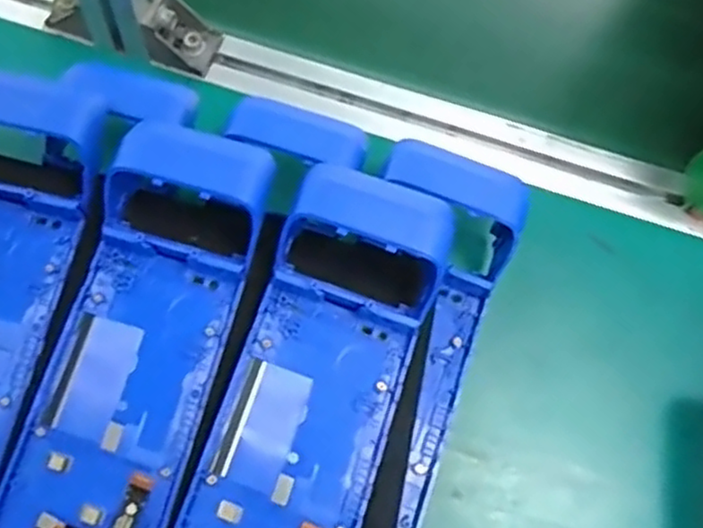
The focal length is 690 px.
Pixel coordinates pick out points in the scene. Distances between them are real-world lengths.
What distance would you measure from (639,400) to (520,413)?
0.071m

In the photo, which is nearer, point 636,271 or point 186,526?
point 186,526

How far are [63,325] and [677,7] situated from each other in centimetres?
60.9

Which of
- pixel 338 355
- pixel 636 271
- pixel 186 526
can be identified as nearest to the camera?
pixel 186 526

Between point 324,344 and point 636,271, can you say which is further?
point 636,271

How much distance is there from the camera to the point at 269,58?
0.465 m

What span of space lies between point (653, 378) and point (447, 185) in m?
0.168

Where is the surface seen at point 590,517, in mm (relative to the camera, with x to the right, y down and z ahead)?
(124, 132, 399)

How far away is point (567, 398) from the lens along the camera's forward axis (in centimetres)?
42.2

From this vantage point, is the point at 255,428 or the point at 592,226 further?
the point at 592,226

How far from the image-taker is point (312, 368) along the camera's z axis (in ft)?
1.190

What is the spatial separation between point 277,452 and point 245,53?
10.42 inches

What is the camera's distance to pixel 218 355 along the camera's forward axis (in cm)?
35.6

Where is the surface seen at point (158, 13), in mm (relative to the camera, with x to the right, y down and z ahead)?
(-123, -160, 420)

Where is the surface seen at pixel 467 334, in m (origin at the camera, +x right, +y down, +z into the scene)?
(0.062, 0.037, 0.397)

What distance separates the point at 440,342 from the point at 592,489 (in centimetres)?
11.3

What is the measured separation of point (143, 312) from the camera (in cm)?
36.2

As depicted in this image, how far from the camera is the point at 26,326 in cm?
34.9

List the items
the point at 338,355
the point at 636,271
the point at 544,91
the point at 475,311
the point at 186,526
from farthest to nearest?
1. the point at 544,91
2. the point at 636,271
3. the point at 475,311
4. the point at 338,355
5. the point at 186,526

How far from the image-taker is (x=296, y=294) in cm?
36.9

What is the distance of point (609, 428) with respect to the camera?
418 mm

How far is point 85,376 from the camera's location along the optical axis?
350 millimetres

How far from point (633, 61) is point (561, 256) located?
0.320 metres
